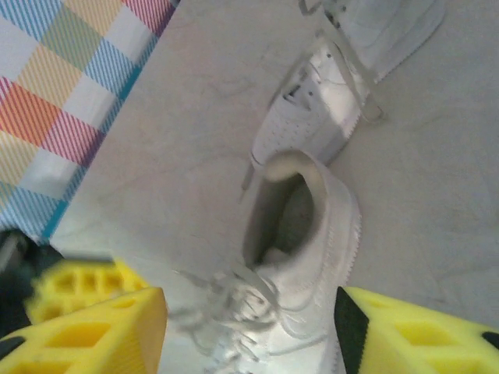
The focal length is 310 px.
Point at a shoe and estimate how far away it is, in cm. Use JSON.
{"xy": [366, 38], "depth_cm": 28.3}
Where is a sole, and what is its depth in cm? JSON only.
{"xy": [406, 47], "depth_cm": 32.7}
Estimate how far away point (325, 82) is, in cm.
29.4
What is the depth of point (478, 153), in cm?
27.0
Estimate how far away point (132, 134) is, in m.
0.58
